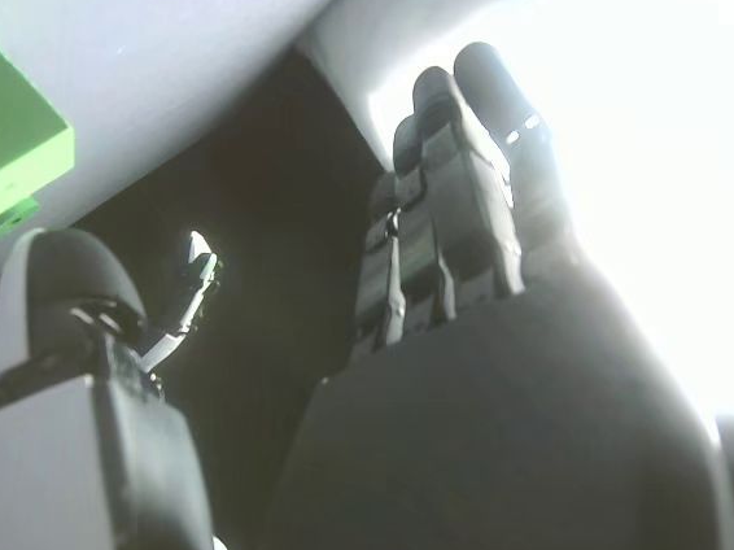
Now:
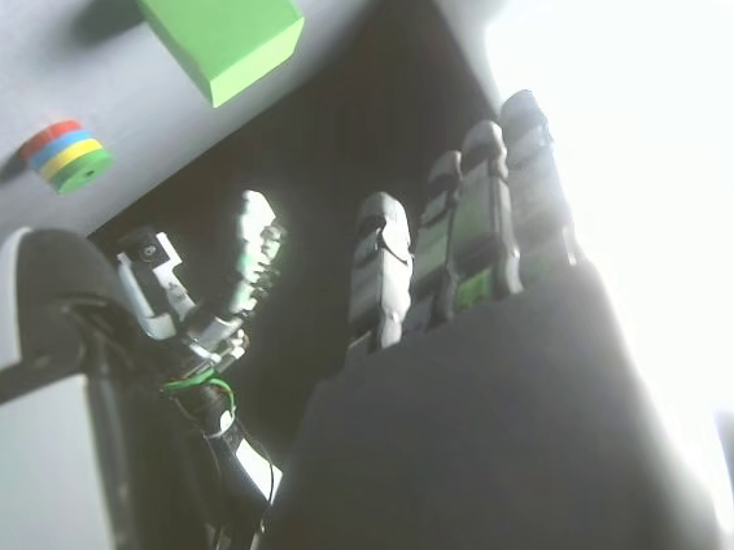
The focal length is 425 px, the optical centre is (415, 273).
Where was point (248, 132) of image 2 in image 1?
[138, 189]
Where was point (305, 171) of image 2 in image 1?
[201, 224]
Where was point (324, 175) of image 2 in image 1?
[221, 227]
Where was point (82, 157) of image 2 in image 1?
[9, 206]
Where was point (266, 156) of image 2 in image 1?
[158, 211]
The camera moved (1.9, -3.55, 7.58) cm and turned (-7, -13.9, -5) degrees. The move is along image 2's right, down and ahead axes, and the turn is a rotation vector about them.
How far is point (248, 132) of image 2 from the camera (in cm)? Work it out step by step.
In image 1: (138, 189)
Lens distortion: small
With the camera's turn undone = (138, 189) rotated by (7, 13.9, 5) degrees = (270, 128)
Parallax in x = 270 − 248 = 22 px
Pixels from centre = 270 − 415 = -145 px
Depth = (focal length × move right − pixels from centre × move ahead) ÷ parallax = (425 × 1.9 − (-145) × 7.58) ÷ 22 = (807.5 − (-1099.1)) ÷ 22 = 1906.6 ÷ 22 = 86.7 cm
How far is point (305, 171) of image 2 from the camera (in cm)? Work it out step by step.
In image 1: (201, 224)
Lens distortion: small
With the camera's turn undone = (201, 224) rotated by (7, 13.9, 5) degrees = (322, 163)
Parallax in x = 322 − 305 = 17 px
Pixels from centre = 322 − 415 = -93 px
Depth = (focal length × move right − pixels from centre × move ahead) ÷ parallax = (425 × 1.9 − (-93) × 7.58) ÷ 17 = (807.5 − (-704.94)) ÷ 17 = 1512.44 ÷ 17 = 89.0 cm
